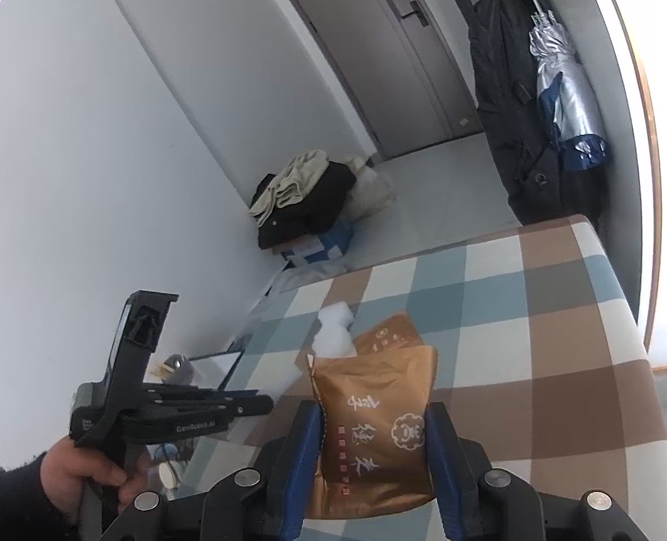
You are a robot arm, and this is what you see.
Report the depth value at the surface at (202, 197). 1354 mm
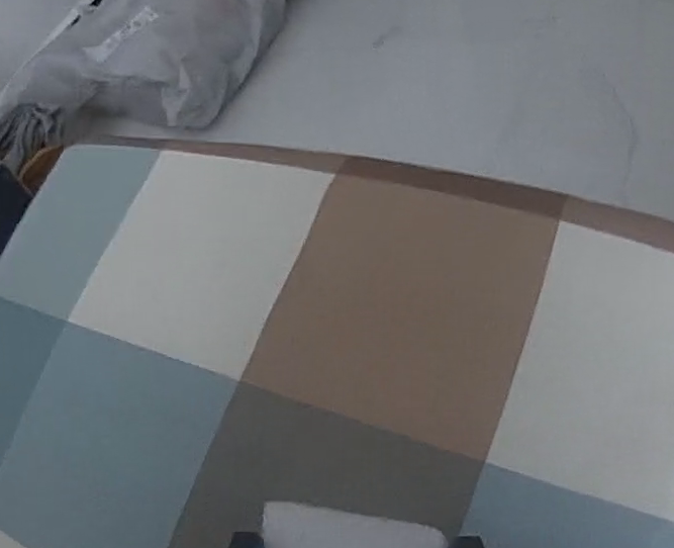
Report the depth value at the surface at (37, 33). 947 mm
